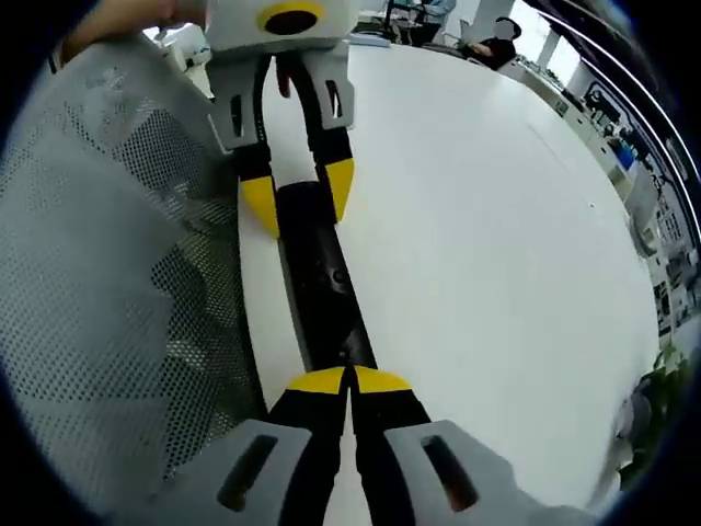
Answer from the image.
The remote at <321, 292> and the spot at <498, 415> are 18.0 cm apart.
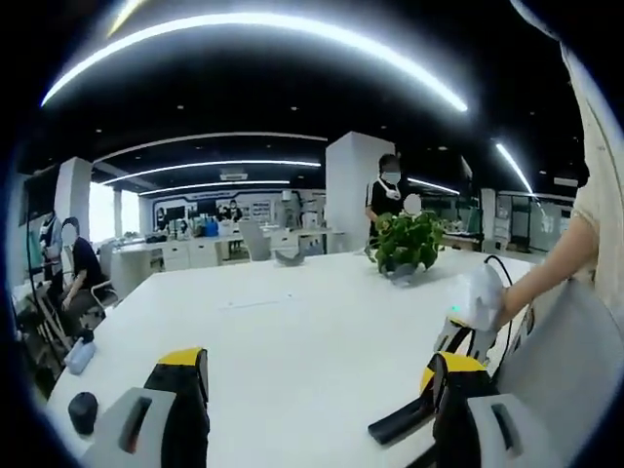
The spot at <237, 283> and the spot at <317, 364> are 55.8 cm apart.
